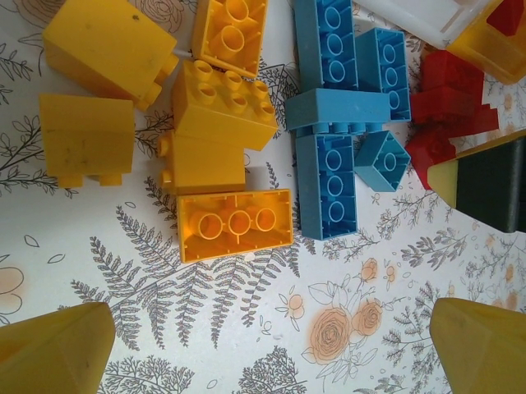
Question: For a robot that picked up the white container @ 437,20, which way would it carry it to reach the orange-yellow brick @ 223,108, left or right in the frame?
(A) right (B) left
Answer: B

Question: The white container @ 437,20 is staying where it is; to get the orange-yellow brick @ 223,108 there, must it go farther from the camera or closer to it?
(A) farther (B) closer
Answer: A

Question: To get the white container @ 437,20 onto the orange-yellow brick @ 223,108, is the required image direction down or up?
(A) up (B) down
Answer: B

